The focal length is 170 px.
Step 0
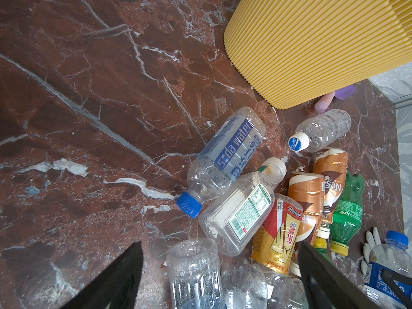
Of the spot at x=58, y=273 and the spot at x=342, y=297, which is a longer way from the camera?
the spot at x=58, y=273
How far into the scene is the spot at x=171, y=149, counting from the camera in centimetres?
~25.4 cm
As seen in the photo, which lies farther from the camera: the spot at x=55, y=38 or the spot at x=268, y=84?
the spot at x=268, y=84
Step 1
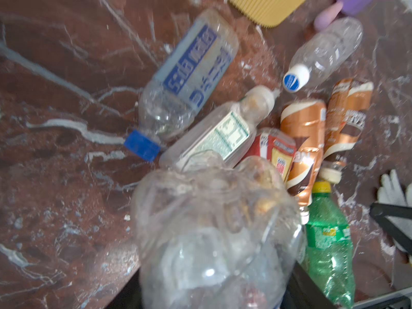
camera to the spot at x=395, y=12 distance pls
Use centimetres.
~42.7 cm
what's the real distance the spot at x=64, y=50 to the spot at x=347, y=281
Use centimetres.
~42.7 cm
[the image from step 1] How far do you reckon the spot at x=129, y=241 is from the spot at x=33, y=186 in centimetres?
~10.1 cm
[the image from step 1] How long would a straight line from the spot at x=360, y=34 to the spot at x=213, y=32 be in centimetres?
~26.6 cm
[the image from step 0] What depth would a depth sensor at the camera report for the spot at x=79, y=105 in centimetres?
~21.9 cm
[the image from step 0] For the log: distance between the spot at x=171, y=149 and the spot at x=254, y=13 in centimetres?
~21.6 cm
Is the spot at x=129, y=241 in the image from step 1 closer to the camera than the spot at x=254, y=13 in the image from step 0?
yes
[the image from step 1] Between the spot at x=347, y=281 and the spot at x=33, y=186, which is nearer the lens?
the spot at x=33, y=186
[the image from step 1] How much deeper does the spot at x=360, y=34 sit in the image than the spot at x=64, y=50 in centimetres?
~7.2 cm
